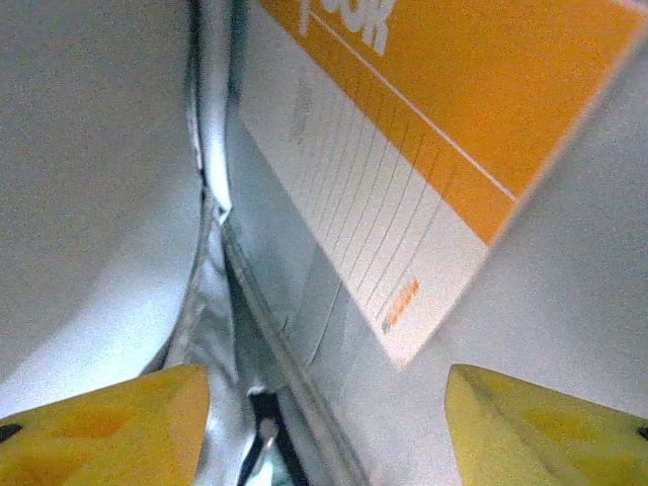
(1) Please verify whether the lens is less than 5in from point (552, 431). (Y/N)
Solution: Y
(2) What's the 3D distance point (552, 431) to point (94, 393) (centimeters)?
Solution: 9cm
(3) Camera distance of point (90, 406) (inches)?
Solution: 3in
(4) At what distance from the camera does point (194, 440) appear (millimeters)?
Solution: 86mm
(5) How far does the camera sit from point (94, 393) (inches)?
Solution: 3in
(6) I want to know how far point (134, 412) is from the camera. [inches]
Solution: 3in
